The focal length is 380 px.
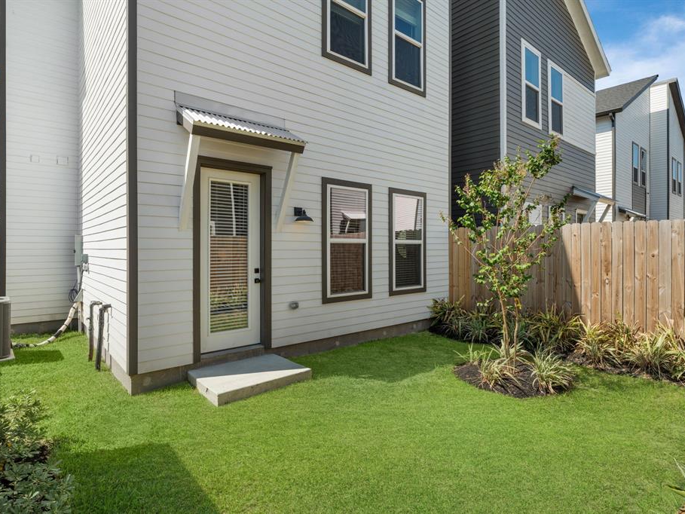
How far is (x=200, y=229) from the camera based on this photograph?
14.8ft

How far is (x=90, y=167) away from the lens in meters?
6.06

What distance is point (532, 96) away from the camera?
9.65 metres

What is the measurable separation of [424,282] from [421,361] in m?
2.16

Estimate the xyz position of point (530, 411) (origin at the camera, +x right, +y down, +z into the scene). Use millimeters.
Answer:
(1855, 1518, 3756)

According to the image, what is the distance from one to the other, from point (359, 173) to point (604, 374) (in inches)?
172

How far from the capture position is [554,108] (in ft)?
34.1

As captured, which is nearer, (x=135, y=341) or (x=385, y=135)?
(x=135, y=341)

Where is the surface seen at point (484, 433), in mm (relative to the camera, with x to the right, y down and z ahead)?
(1219, 1514, 3269)

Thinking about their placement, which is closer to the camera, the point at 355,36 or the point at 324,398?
the point at 324,398

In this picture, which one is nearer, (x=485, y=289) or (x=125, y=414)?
(x=125, y=414)

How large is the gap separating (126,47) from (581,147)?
38.9 ft

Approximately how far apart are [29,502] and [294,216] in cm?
397

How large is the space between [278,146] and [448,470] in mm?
3676

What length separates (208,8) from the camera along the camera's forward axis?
14.8ft

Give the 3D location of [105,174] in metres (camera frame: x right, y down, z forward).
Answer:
(-3.10, -1.08, 5.03)

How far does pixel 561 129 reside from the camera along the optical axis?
34.7 ft

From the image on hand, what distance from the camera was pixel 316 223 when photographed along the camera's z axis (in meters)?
5.61

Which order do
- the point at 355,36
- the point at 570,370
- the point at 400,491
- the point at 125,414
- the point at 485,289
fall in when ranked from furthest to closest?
the point at 485,289, the point at 355,36, the point at 570,370, the point at 125,414, the point at 400,491

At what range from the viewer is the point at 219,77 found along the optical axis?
4.63 meters

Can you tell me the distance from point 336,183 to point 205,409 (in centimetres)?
356

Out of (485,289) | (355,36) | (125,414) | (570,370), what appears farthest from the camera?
(485,289)

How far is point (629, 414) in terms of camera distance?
3.68 metres
